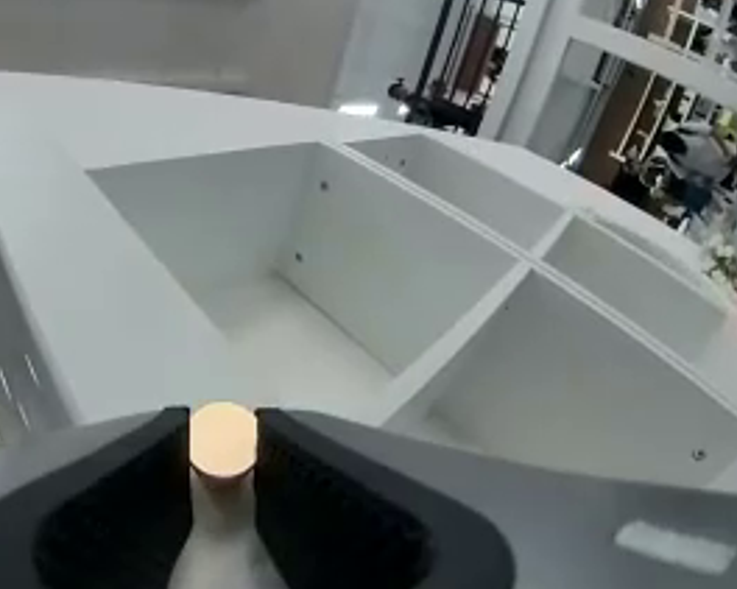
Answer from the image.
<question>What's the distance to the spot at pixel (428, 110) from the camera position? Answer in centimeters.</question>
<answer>Around 408.5 cm.</answer>
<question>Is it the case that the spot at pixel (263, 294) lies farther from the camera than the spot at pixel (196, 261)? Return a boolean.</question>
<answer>True</answer>
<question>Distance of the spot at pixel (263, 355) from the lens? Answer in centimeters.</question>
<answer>Somewhere near 53.6 cm.</answer>
